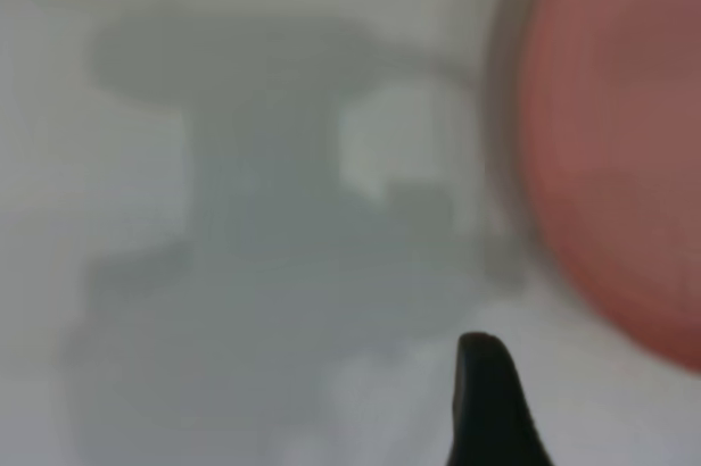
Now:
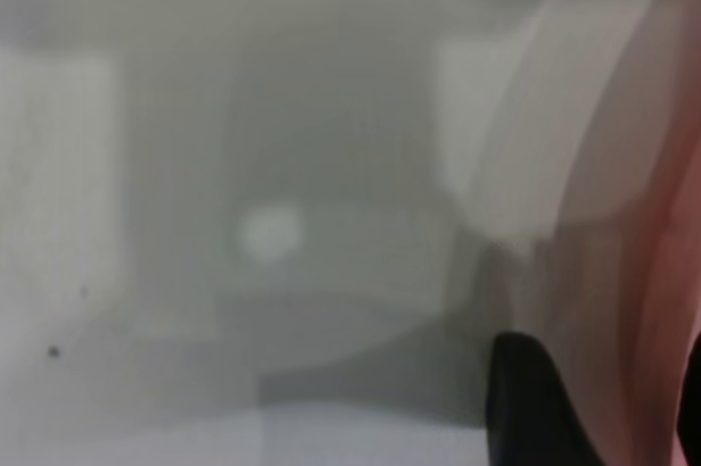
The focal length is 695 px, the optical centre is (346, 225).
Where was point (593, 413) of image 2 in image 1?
[510, 143]
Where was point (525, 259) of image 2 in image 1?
[475, 54]
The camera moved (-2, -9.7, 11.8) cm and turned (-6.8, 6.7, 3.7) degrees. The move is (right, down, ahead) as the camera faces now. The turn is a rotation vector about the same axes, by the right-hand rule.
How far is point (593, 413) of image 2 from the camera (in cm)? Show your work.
Match in image 1: (510, 143)
Lens distortion: small
Without the rotation = (510, 143) rotated by (6.8, -6.7, -3.7) degrees = (420, 52)
Shift in y = 52 - 413 = -361 px
Pixels from centre = 52 - 225 = -173 px
Depth = (focal length × move down - pixels from centre × move ahead) / shift = (695 × (-9.7) - (-173) × 11.8) / (-361) = (-6741.5 - (-2041.4)) / (-361) = -4700.1 / (-361) = 13.0 cm
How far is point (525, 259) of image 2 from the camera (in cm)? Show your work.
Match in image 1: (475, 54)
Lens distortion: small
Without the rotation = (475, 54) rotated by (6.8, -6.7, -3.7) degrees = (381, -39)
Shift in y = -39 - 259 = -298 px
Pixels from centre = -39 - 225 = -264 px
Depth = (focal length × move down - pixels from centre × move ahead) / shift = (695 × (-9.7) - (-264) × 11.8) / (-298) = (-6741.5 - (-3115.2)) / (-298) = -3626.3 / (-298) = 12.2 cm
